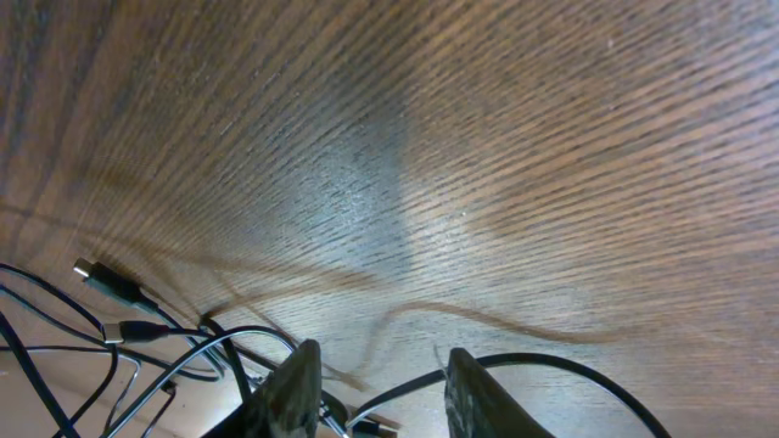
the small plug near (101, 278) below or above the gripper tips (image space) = above
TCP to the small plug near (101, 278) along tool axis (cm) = 7.7
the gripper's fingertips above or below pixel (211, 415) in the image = above
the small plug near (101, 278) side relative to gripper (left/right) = left
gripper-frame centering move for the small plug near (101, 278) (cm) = 12.9 left and 2.7 down
